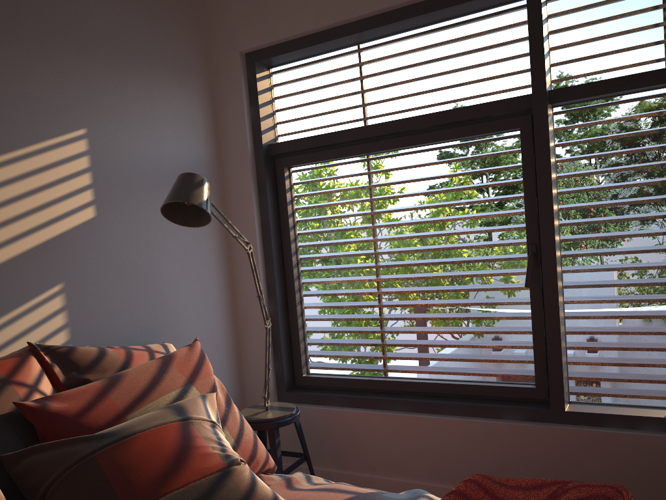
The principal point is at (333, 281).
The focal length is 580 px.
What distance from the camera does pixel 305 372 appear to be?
130 inches

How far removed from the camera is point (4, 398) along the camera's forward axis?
176cm

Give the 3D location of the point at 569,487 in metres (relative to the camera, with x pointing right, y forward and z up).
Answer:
(0.64, 1.55, -0.56)

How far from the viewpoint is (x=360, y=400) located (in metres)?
3.01

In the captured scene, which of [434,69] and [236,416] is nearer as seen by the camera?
[236,416]

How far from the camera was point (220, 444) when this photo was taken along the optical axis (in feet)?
5.49

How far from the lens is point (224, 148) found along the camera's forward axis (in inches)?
126

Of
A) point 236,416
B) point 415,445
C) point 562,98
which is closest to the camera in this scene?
point 236,416

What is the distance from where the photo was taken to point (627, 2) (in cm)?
235

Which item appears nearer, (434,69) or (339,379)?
(434,69)

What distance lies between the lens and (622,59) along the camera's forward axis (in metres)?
2.38

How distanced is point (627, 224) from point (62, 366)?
231 cm

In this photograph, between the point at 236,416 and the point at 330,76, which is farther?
the point at 330,76

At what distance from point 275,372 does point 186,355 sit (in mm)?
1129

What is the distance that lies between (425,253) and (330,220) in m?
0.57

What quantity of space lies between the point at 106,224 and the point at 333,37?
1429mm

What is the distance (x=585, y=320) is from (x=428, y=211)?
88 cm

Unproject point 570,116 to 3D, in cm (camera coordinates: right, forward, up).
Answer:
(103, 250, 71)

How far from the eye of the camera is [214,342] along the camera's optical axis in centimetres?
311

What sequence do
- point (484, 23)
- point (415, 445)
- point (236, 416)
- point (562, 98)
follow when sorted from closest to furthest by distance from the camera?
1. point (236, 416)
2. point (562, 98)
3. point (484, 23)
4. point (415, 445)

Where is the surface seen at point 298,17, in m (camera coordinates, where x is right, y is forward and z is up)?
(-0.17, 2.90, 1.33)

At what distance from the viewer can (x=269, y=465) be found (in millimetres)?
2090

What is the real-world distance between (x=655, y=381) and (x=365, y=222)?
60.0 inches
